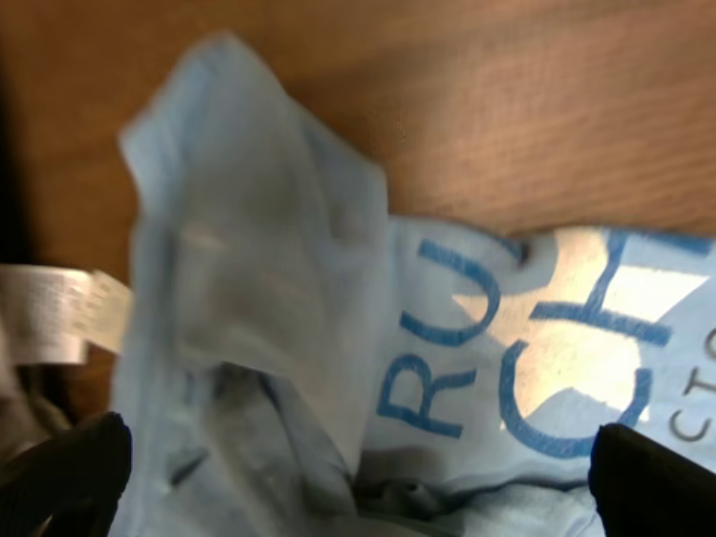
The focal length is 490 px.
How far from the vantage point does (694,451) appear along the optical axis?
184 millimetres

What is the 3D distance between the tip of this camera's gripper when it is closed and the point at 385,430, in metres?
0.104

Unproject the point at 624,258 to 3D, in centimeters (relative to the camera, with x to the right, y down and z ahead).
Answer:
(9.5, -0.3, 17.1)

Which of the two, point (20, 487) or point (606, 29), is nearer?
point (20, 487)

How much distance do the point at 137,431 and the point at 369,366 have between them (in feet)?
0.346

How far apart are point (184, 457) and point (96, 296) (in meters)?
0.076

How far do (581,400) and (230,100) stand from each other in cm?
16.8

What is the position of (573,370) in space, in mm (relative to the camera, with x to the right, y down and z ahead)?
(81, 39, 181)

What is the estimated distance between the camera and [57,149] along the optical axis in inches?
7.16

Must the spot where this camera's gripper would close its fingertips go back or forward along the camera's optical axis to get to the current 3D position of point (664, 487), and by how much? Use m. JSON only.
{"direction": "back", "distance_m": 0.023}

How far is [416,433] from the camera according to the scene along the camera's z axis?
0.193 metres

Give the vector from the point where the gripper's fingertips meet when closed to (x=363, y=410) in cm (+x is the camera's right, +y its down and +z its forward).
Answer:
(0.2, 1.9, 8.5)

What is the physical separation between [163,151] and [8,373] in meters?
0.091

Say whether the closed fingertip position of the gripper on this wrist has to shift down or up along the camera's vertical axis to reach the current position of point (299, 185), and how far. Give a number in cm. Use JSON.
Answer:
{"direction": "up", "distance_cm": 6.2}

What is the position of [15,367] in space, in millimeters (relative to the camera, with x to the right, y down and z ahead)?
(-129, 37, 182)

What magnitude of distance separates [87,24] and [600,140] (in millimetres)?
184

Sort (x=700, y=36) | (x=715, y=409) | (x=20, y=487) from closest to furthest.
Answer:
(x=20, y=487) < (x=700, y=36) < (x=715, y=409)

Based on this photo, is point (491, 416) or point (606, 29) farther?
point (491, 416)

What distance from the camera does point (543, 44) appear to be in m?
0.159

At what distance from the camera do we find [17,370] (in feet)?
0.591

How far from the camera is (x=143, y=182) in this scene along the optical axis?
7.06 inches

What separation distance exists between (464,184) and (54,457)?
0.463 ft

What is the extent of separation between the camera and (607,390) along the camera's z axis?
182 millimetres

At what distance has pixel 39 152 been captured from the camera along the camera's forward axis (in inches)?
7.19

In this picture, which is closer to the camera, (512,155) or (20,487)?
(20,487)

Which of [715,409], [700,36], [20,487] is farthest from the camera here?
[715,409]

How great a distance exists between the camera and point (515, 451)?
19.1 cm
